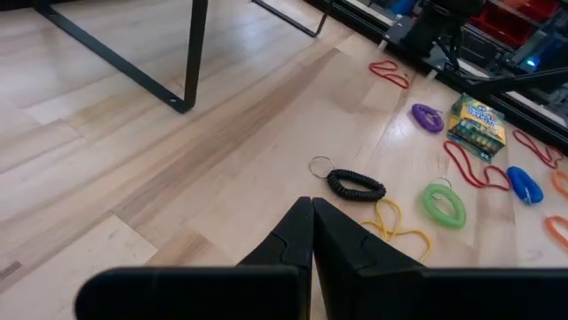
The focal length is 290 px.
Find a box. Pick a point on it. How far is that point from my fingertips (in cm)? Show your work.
Where the fingertips would meet: pixel (313, 212), depth ≈ 11.0 cm
Box: pixel (476, 125), depth ≈ 41.1 cm
Ahead = object depth - fingertip depth = 41.1 - 11.0 = 30.1 cm
Right of the fingertips ≈ 26.4 cm
Down from the fingertips ≈ -7.2 cm
Straight-line distance = √(ahead² + right² + down²) = √(30.1² + 26.4² + (-7.2)²) = 40.7 cm
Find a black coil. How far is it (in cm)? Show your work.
Position in the image: (340, 174)
Opposite edges: (327, 178), (383, 197)
Size in the image = √((383 - 327)² + (197 - 178)²) = 59 px
True size ≈ 6.0 cm
Depth = focal length · true size / size in the image = 290 · 6.0 / 59 = 29.5 cm
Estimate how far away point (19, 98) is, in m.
0.230
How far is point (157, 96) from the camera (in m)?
0.278
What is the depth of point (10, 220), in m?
0.173
